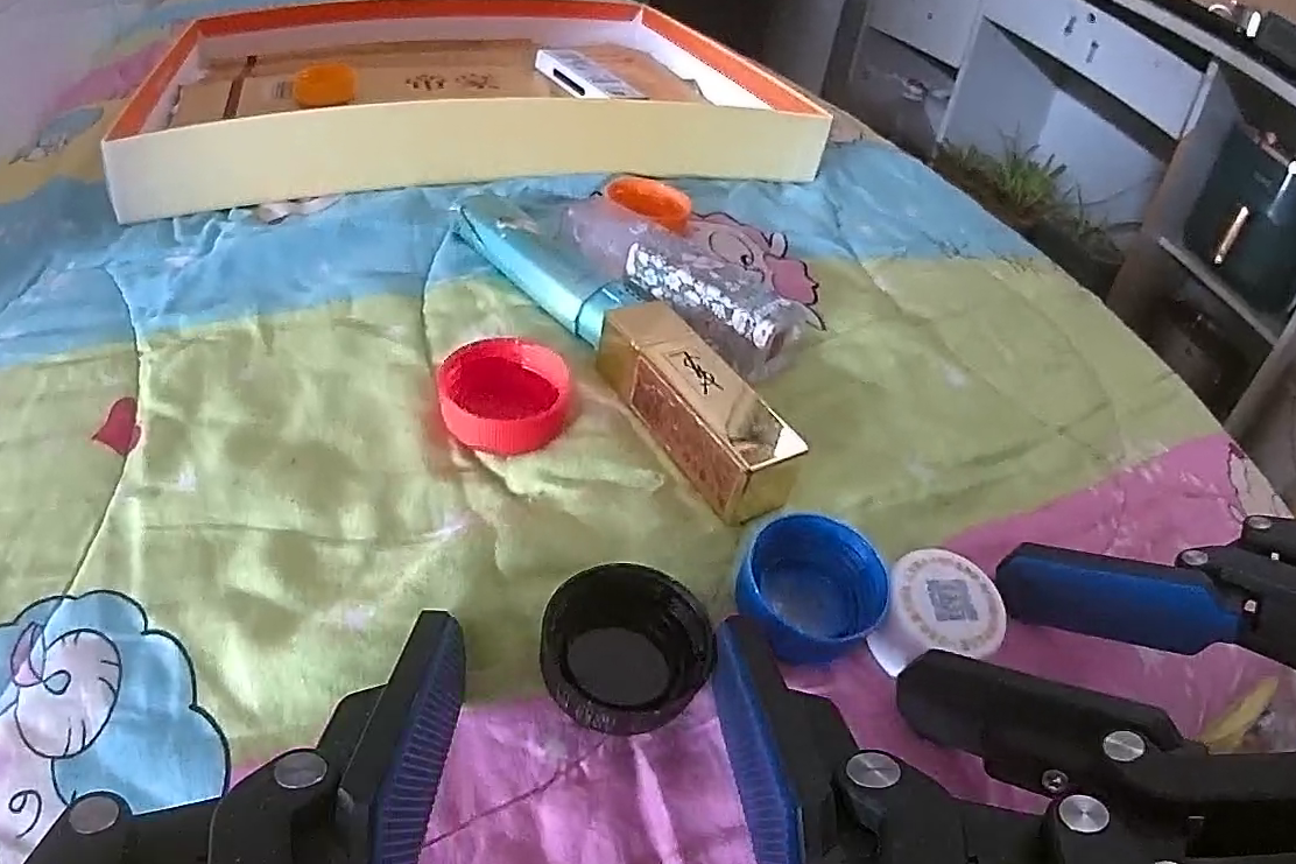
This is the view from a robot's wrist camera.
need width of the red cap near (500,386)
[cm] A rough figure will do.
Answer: 3 cm or so.
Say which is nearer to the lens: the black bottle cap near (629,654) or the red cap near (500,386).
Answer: The black bottle cap is the nearer one.
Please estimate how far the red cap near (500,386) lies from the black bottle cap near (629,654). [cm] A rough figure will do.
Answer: Close to 8 cm.
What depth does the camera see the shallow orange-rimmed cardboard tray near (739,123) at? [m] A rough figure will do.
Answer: Close to 0.28 m.
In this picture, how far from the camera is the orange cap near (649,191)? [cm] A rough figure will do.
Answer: I'd estimate 25 cm.
